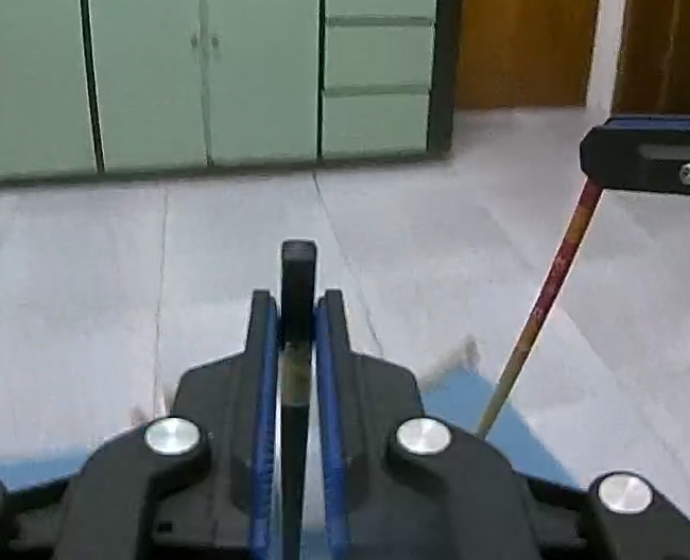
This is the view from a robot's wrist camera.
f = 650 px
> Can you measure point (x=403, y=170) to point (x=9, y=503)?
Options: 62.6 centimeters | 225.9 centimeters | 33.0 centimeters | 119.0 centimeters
225.9 centimeters
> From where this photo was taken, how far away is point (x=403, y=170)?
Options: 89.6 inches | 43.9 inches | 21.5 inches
89.6 inches
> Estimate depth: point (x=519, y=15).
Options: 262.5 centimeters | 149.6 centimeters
262.5 centimeters
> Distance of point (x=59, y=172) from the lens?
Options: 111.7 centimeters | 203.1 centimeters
203.1 centimeters
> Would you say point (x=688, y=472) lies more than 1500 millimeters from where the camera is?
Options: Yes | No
No
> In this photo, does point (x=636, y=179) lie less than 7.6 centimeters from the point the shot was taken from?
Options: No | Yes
No
